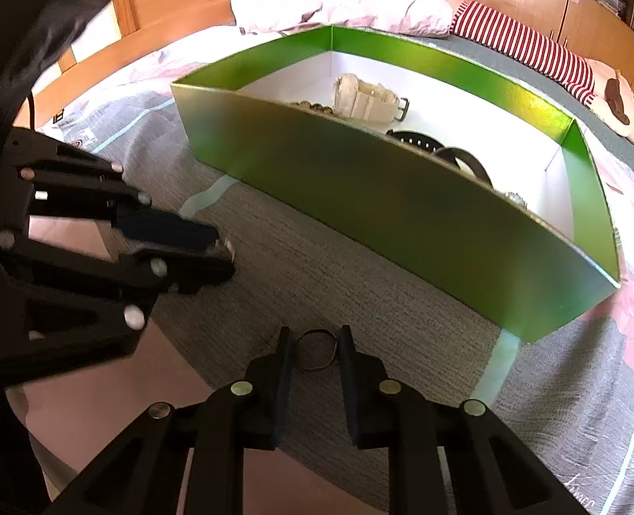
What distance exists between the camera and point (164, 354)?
0.123m

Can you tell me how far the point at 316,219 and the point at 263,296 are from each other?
57 millimetres

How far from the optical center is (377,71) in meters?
0.248

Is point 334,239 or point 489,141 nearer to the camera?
point 334,239

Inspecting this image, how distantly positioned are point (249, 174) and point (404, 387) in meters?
0.154

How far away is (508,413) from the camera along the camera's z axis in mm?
102

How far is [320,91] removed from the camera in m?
0.261

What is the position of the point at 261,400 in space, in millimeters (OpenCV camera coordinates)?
(-17, 43, 74)

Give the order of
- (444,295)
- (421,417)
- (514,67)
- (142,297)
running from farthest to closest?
(514,67)
(444,295)
(142,297)
(421,417)

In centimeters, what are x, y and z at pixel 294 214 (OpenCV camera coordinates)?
(-1.4, -2.6, 17.0)

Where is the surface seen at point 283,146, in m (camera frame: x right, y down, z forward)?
(-0.017, -0.057, 0.135)

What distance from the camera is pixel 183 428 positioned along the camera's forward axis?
0.203 feet

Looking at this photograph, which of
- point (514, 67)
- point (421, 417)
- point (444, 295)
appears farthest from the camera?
point (514, 67)

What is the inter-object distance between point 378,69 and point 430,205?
0.748ft

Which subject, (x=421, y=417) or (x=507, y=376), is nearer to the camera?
(x=421, y=417)

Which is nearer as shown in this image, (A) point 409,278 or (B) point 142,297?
(B) point 142,297

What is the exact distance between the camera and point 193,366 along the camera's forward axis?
0.121m

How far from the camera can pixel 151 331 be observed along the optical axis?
0.129 metres

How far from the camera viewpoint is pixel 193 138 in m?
0.181

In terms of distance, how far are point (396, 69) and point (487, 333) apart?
0.856 ft

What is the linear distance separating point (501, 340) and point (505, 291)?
0.035m

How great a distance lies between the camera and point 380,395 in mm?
71

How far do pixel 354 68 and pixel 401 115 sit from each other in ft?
0.291
